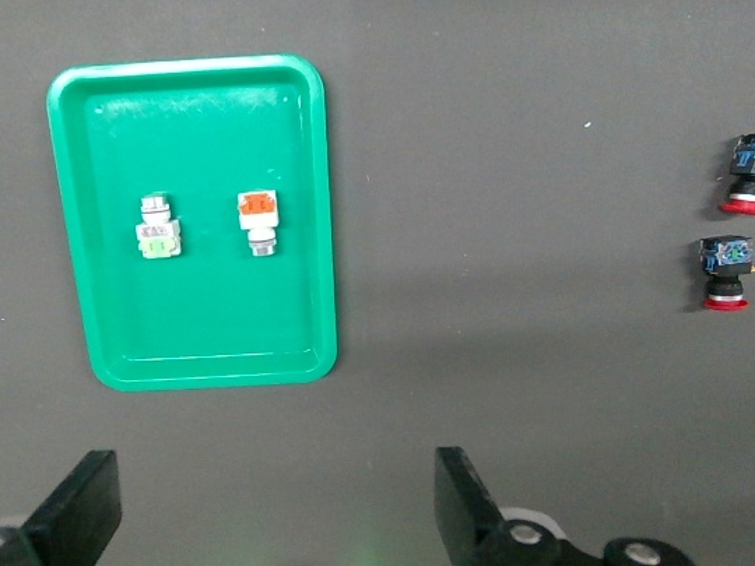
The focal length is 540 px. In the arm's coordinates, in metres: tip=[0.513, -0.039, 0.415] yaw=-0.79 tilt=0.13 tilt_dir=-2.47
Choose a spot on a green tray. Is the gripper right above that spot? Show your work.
Green tray: at (199, 133)
Where the gripper would land: (308, 254)
Gap right in the image: about -0.108 m
Gap up in the image: about 0.123 m
Image right, in the arm's axes = (cos(yaw), sin(yaw)) = (cos(-0.79), sin(-0.79)) = (0.704, -0.710)
Image up, in the arm's axes = (-sin(yaw), cos(yaw)) = (0.710, 0.704)
Move = gap right * image right + gap up * image up = -0.108 * (0.704, -0.710) + 0.123 * (0.710, 0.704) = (0.011, 0.163) m
New position = tip + move = (0.513, -0.039) + (0.011, 0.163) = (0.524, 0.124) m
Length of the move = sqrt(0.011^2 + 0.163^2) = 0.163 m
Lined up (within 0.02 m)? 0.163 >= 0.02, so no
